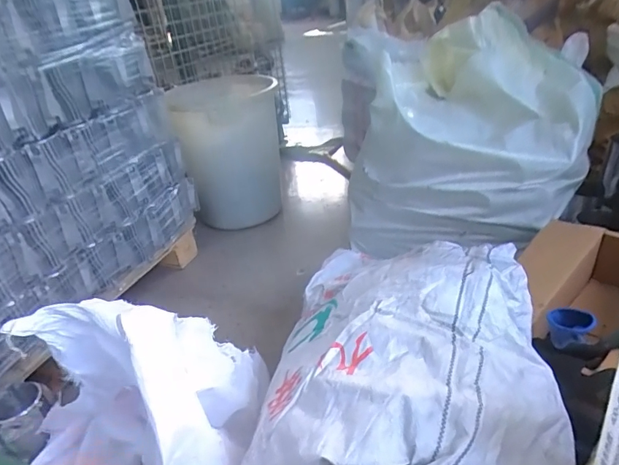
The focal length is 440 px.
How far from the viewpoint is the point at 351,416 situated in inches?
20.11

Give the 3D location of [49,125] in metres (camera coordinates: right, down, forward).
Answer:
(-0.580, -0.238, 0.992)

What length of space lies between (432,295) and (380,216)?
1.745ft

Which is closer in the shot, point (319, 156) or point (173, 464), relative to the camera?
point (173, 464)

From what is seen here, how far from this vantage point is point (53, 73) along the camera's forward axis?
3.300 ft

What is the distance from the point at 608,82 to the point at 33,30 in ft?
5.18

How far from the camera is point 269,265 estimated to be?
1779mm

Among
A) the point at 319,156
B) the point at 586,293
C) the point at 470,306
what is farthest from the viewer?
the point at 319,156

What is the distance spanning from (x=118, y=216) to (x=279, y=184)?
1.912 feet

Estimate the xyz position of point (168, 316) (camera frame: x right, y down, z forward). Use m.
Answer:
(-0.212, 0.127, 0.661)

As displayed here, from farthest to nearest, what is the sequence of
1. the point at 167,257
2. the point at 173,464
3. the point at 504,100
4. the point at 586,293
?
the point at 167,257 > the point at 504,100 > the point at 586,293 > the point at 173,464

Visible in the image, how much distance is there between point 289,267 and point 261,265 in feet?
0.37

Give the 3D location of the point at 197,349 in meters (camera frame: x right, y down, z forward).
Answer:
(-0.174, 0.184, 0.686)

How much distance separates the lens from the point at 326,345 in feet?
2.13

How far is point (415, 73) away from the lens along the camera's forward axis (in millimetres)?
1191

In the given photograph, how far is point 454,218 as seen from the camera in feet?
3.51

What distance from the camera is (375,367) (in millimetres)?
573

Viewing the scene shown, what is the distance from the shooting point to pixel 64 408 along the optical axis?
83.0 cm

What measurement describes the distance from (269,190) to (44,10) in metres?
0.81

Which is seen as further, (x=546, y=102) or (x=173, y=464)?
(x=546, y=102)

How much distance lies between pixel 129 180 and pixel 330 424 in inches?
34.96

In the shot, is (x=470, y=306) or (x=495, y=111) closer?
(x=470, y=306)

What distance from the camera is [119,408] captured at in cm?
81.9
